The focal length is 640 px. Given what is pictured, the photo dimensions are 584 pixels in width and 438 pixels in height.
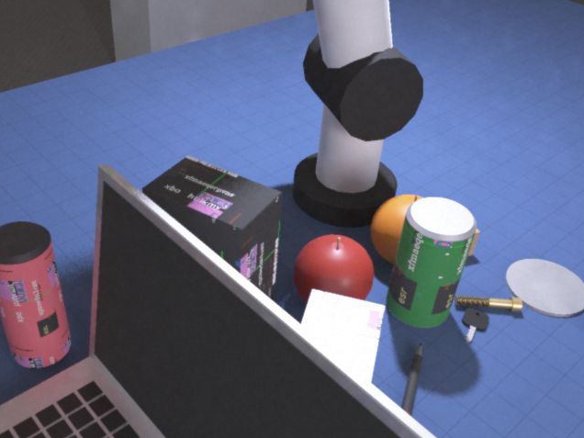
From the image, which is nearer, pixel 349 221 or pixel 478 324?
pixel 478 324

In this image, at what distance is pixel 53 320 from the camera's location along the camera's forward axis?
54.8 cm

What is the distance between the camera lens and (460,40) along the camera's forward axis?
4.229 ft

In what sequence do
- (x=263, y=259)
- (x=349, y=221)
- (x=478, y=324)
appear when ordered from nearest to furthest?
(x=263, y=259)
(x=478, y=324)
(x=349, y=221)

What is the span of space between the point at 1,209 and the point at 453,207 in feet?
1.697

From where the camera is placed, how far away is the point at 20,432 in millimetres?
508

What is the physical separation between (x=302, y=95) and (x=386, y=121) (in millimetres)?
364

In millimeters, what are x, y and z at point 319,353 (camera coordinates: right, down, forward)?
(15, 74, 351)

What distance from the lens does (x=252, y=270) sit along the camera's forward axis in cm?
53.2

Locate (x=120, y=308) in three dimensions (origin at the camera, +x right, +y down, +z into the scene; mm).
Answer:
(-137, 72, 508)

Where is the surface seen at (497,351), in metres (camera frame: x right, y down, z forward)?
(0.203, 0.131, 0.636)

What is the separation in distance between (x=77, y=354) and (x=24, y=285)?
0.363 ft

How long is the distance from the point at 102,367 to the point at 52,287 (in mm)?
86

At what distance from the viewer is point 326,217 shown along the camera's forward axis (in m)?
0.767

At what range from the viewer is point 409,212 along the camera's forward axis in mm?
604

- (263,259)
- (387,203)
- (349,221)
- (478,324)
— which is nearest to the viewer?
(263,259)

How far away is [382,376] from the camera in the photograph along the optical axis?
1.967 ft

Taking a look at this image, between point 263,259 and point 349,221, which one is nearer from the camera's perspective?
point 263,259

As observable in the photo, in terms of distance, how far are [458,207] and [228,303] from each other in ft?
0.980

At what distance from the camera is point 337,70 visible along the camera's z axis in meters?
0.678

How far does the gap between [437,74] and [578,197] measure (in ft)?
1.266

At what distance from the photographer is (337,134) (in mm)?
731
